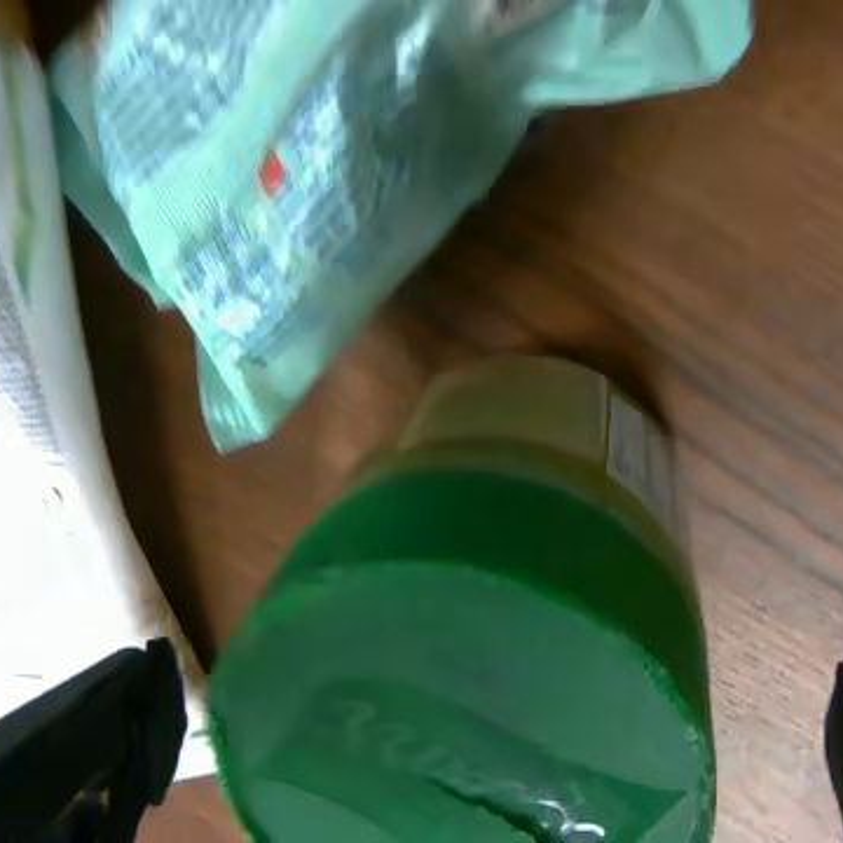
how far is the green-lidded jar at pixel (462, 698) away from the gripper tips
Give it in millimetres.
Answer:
9 mm
